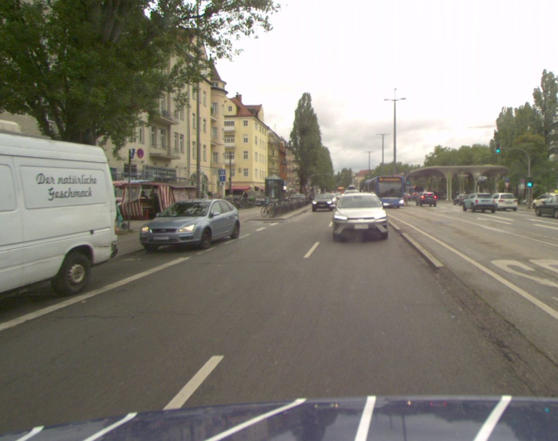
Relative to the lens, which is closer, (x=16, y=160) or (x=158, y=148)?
(x=16, y=160)

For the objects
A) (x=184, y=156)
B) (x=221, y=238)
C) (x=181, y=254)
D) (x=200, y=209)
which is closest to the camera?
(x=181, y=254)

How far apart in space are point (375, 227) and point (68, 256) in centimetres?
828

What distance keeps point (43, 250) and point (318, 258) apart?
222 inches

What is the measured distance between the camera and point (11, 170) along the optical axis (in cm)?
644

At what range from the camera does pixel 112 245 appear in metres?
8.53

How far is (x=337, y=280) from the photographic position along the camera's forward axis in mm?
7685

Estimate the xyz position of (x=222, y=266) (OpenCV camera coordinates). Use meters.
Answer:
(-1.20, 1.08, 10.25)

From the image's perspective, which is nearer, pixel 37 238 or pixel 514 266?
pixel 37 238

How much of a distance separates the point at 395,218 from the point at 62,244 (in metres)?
18.3

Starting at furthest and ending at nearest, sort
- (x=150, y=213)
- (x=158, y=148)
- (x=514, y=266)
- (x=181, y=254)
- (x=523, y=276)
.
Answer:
(x=158, y=148) → (x=150, y=213) → (x=181, y=254) → (x=514, y=266) → (x=523, y=276)

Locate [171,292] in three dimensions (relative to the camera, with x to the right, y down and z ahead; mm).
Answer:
(-1759, 1256, 7801)

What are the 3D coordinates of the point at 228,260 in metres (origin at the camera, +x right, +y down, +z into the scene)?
(-1.13, 1.01, 10.88)

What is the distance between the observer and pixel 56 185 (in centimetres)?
719

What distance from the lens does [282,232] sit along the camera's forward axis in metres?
17.2

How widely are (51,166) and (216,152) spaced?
191 feet

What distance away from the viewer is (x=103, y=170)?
8387mm

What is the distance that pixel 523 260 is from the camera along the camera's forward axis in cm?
803

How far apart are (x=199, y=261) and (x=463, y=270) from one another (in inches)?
265

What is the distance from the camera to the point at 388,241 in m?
13.0

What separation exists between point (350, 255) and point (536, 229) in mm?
11149

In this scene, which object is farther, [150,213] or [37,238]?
[150,213]

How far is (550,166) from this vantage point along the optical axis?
4460 cm
